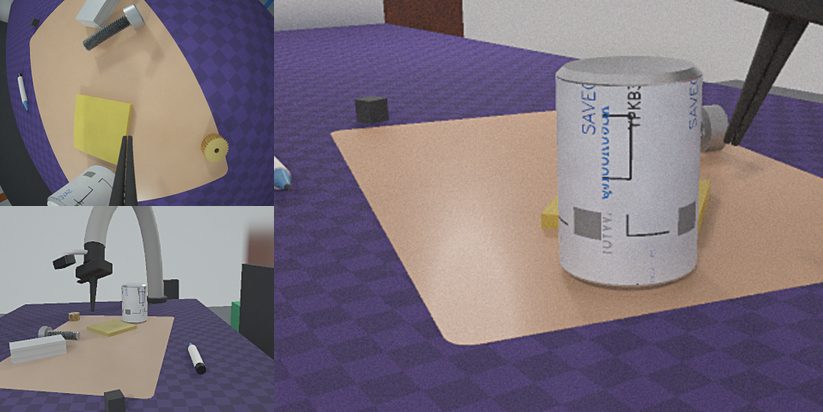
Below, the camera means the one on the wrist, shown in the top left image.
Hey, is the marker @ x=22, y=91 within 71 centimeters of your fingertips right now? yes
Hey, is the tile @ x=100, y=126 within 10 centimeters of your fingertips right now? yes
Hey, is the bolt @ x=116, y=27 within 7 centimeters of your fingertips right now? no
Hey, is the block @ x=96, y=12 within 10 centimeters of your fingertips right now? no
